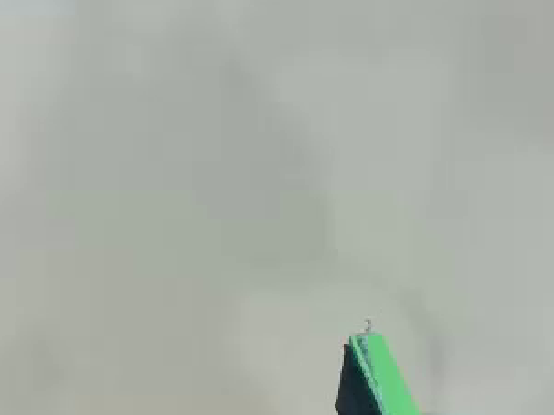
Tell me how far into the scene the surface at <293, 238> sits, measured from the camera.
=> 25.5 cm
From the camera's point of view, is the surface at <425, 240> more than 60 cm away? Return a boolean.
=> false
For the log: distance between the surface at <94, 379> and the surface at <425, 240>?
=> 14.0 cm
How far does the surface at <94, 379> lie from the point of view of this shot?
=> 24.5 cm
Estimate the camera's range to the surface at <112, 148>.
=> 25.1 cm
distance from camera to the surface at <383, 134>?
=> 26.0 cm
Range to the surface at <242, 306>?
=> 25.2 cm
